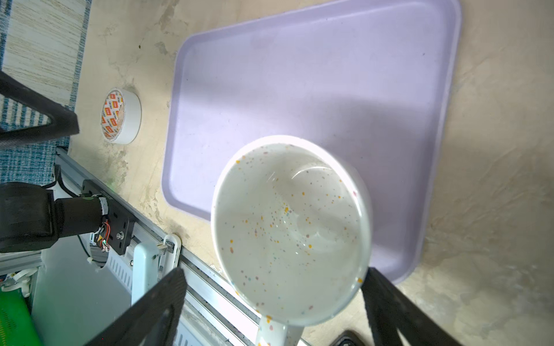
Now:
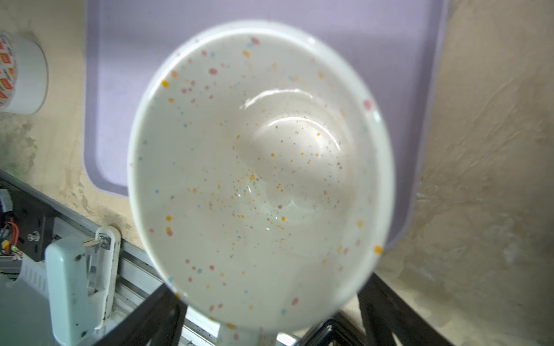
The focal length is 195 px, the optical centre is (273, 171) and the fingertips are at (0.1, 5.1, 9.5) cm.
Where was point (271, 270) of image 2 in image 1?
[295, 287]
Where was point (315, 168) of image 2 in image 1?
[337, 207]
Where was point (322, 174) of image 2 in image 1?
[343, 213]
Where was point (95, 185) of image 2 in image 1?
[167, 202]
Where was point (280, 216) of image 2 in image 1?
[307, 243]
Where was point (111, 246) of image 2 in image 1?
[174, 251]
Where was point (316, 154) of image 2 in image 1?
[339, 196]
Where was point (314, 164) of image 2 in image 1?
[337, 204]
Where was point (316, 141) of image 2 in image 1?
[338, 186]
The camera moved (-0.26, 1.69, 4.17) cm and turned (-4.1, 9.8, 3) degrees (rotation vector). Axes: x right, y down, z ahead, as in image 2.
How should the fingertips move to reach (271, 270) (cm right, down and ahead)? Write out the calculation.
Match in image 1: (295, 287)
Lens distortion: small
With the camera's turn undone = (295, 287) rotated by (4.1, -9.8, -3) degrees = (267, 268)
Parallax in x = 267 - 271 = -4 px, too small to triangulate
Depth ≈ 8.6 cm
Right of the camera ≈ -0.1 cm
Down from the camera ≈ 4.1 cm
Offset = (right, down, depth) - fingertips = (-0.1, 4.1, 8.6) - (0.1, 5.1, 9.5) = (-0.2, -1.0, -0.9) cm
Between the fingers? maybe
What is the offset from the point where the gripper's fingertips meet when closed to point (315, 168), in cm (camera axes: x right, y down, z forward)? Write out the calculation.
Match in image 1: (337, 207)
Lens distortion: small, but non-square pixels can throw off triangulation
Depth ≈ 13.8 cm
Right of the camera = (x - centre x) × depth / focal length = (315 - 273) × 13.8 / 195 = 3.0 cm
Down from the camera = (y - centre y) × depth / focal length = (168 - 171) × 13.8 / 195 = -0.2 cm
Offset = (right, down, depth) - fingertips = (3.0, -0.2, 13.8) - (0.1, 5.1, 9.5) = (2.9, -5.3, 4.3) cm
Between the fingers? no
